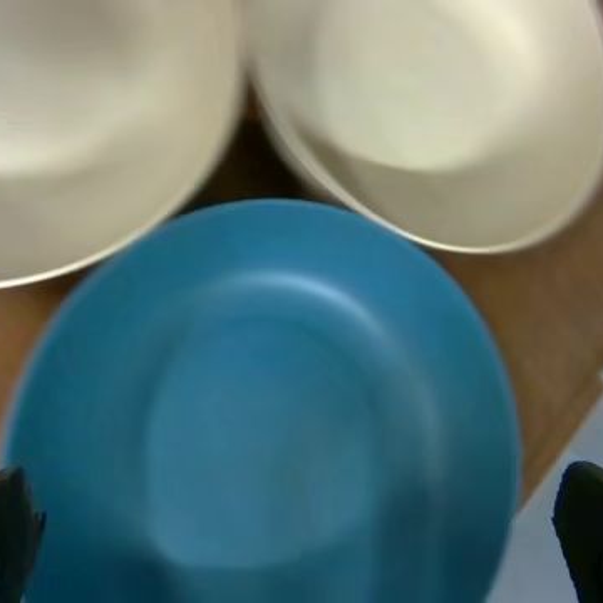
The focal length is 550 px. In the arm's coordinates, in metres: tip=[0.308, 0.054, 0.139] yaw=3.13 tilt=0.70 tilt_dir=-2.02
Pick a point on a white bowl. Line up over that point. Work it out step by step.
White bowl: at (441, 99)
Where the gripper would land: (183, 434)
Error right in the picture ≈ 0.135 m
Error up in the picture ≈ 0.184 m
Picture right, in the arm's axes = (cos(yaw), sin(yaw)) = (cos(3.13), sin(3.13)) = (-1.000, 0.012)
Picture up, in the arm's axes = (-sin(yaw), cos(yaw)) = (-0.012, -1.000)
Move = error right × picture right + error up × picture up = 0.135 × (-1.000, 0.012) + 0.184 × (-0.012, -1.000) = (-0.137, -0.182) m
Target = tip + move = (0.308, 0.054) + (-0.137, -0.182) = (0.171, -0.128) m
Length of the move = √((-0.137)² + (-0.182)²) = 0.228 m
Already lined up (within 0.02 m)? 0.228 ≥ 0.02, so no
